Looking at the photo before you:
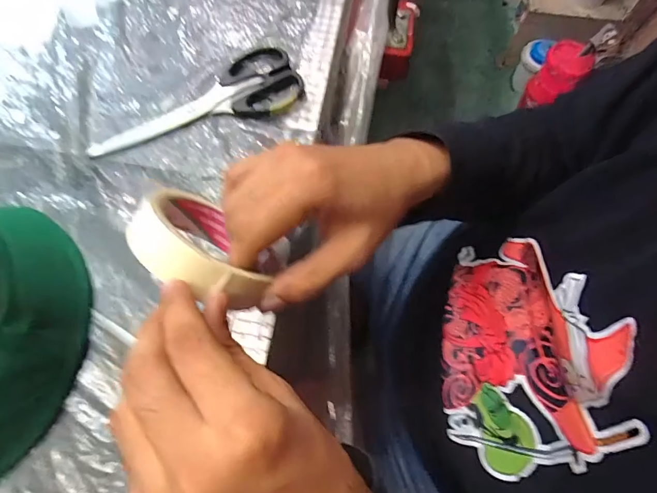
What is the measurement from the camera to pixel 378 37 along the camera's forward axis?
426 mm

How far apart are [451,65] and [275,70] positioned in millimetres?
1558

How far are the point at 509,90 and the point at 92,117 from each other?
1525 mm

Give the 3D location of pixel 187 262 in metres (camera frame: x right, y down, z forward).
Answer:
(-0.072, 0.008, 0.206)

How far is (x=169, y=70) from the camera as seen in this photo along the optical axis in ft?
1.305

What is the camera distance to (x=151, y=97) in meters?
0.386

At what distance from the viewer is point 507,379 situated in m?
0.326

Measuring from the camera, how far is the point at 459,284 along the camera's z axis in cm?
39.3

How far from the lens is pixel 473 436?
343 millimetres

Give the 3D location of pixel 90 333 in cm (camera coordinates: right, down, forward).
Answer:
(-18.5, 6.8, 31.1)

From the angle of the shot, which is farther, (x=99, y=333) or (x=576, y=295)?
(x=99, y=333)

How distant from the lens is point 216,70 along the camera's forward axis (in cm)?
39.9

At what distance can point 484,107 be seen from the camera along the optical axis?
5.051 ft

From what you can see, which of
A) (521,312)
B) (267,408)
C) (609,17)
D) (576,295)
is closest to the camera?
(267,408)

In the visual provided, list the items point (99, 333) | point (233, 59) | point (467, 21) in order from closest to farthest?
point (99, 333)
point (233, 59)
point (467, 21)

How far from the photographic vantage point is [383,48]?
416 mm

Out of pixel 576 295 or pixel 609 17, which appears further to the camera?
pixel 609 17

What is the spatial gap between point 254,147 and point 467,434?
31.6cm

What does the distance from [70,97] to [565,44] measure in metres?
1.285

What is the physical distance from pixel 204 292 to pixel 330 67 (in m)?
0.288

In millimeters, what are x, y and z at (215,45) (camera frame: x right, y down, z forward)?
(-115, -206, 412)

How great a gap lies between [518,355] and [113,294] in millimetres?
332

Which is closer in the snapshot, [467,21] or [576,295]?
[576,295]
